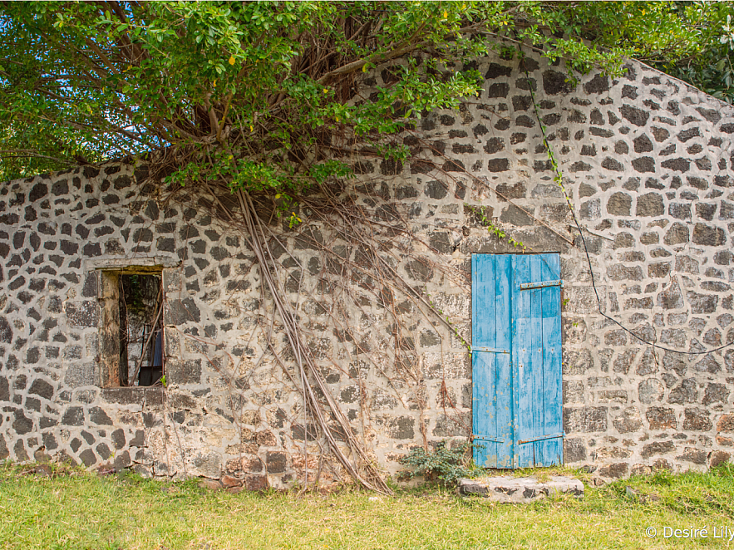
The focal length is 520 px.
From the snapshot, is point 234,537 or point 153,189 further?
point 153,189

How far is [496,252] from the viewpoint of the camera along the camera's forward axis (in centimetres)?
471

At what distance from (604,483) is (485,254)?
2.28m

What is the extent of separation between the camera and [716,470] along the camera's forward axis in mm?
4526

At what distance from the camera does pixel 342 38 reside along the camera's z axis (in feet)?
13.8

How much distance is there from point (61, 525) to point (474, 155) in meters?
4.38

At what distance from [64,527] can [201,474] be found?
1219 mm

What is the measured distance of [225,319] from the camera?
4840 mm

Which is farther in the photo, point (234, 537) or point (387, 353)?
point (387, 353)

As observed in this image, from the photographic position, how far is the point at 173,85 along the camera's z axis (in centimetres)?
368

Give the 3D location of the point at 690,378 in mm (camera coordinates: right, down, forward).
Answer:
(2927, 936, 4625)

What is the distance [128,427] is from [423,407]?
8.96 feet

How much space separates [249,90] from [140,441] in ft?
10.9

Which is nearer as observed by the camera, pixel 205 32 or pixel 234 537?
pixel 205 32

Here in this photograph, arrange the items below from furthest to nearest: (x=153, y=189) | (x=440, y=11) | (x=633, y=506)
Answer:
(x=153, y=189)
(x=633, y=506)
(x=440, y=11)

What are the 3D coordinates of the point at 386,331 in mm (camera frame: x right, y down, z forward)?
(183, 508, 4719)

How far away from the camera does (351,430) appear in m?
4.66

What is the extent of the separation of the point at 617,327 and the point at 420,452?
2.10m

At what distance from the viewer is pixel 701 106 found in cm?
471

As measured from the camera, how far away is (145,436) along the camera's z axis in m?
4.86

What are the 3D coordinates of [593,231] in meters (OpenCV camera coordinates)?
(2.07, -0.40, 4.70)

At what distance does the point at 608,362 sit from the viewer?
15.2 ft

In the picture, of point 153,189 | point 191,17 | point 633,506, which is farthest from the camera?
point 153,189
